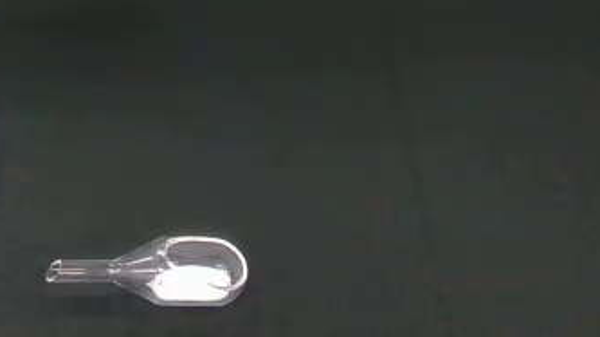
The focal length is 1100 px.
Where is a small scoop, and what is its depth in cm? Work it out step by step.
Location: (173, 271)
Endpoints: (47, 271), (247, 271)
Span in pixels = 247 - 47 = 200 px
True span ~ 10.8 cm
Depth = focal length * true span / span in pixels = 1100 * 10.8 / 200 = 59.4 cm
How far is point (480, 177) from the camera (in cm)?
65.5
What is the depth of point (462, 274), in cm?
60.1
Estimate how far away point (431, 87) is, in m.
0.712
